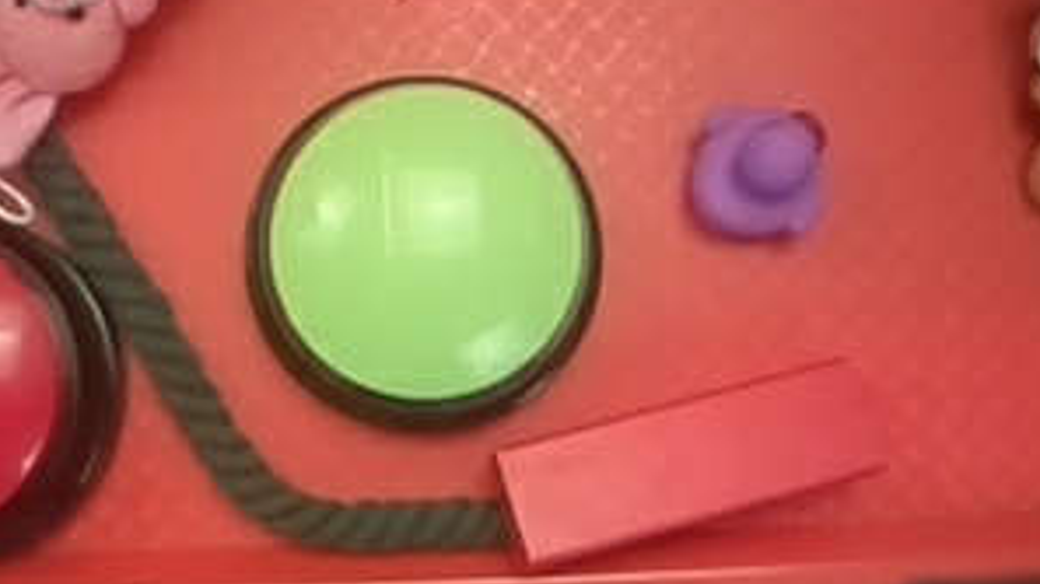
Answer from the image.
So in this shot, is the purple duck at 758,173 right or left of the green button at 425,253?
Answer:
Right
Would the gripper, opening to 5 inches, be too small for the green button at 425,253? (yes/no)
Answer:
No
